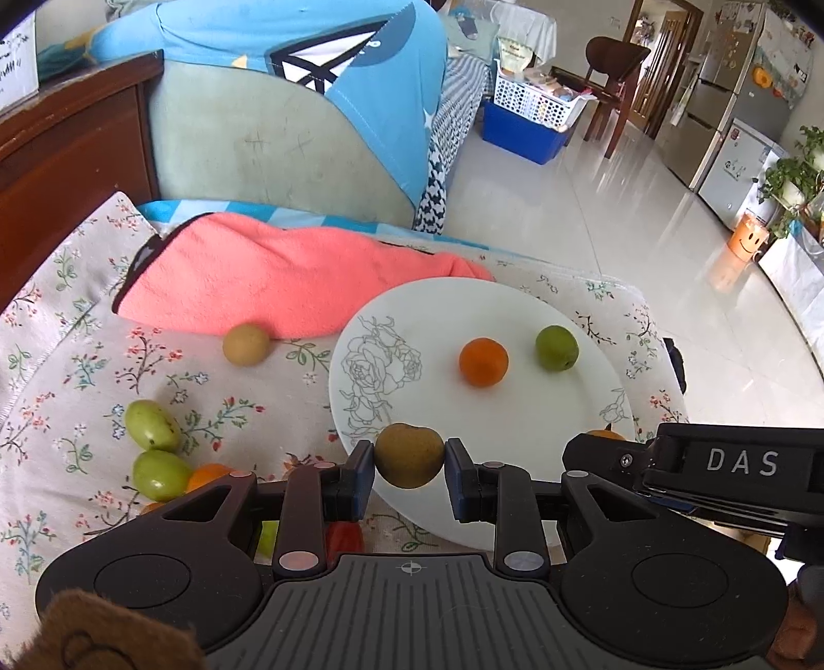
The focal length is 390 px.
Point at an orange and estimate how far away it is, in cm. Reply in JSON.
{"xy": [482, 361], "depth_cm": 23.5}
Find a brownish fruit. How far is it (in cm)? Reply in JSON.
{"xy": [407, 452], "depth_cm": 13.9}
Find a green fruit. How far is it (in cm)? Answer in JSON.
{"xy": [150, 424], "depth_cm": 16.8}
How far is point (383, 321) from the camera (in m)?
0.26
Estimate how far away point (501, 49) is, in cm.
119.5
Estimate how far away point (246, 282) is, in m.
0.25
